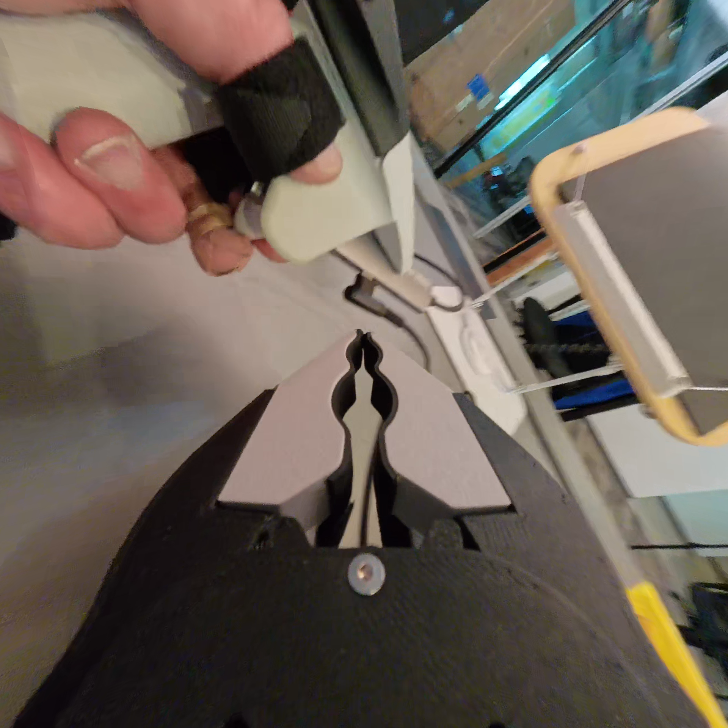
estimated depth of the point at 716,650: 1677 mm
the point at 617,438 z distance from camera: 3825 mm
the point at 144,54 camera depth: 75 mm
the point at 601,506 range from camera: 572 mm
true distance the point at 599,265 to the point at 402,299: 263 mm
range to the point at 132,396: 138 mm
